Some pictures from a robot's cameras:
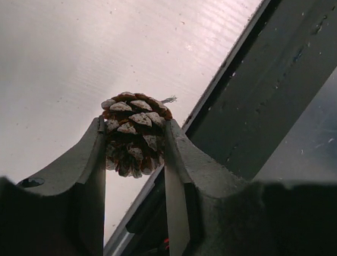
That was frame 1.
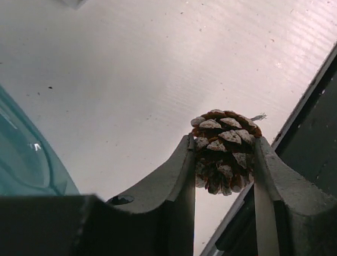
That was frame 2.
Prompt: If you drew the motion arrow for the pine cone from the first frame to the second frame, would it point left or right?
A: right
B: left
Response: A

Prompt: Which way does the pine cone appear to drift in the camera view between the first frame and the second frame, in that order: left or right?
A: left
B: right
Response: B

